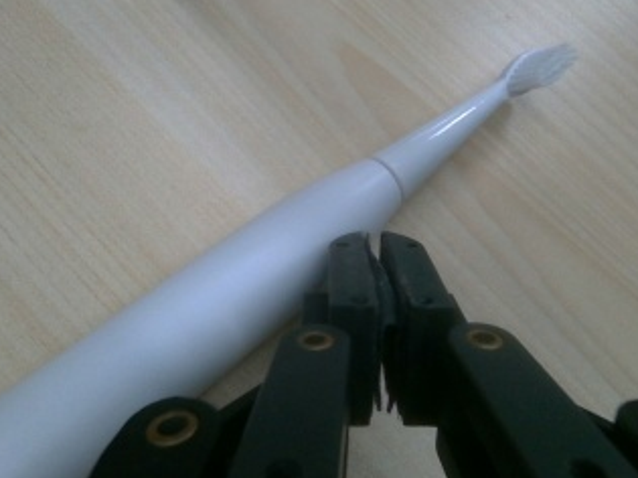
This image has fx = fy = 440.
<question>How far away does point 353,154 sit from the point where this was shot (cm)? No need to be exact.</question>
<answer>14 centimetres.</answer>
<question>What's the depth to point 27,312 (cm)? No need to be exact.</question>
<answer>11 centimetres.</answer>
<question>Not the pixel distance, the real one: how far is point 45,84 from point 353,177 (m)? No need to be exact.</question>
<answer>0.09 metres.</answer>
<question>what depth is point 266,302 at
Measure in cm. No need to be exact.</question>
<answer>9 centimetres.</answer>
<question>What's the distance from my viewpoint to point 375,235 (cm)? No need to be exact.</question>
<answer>11 centimetres.</answer>
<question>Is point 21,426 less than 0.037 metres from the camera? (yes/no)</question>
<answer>No.</answer>
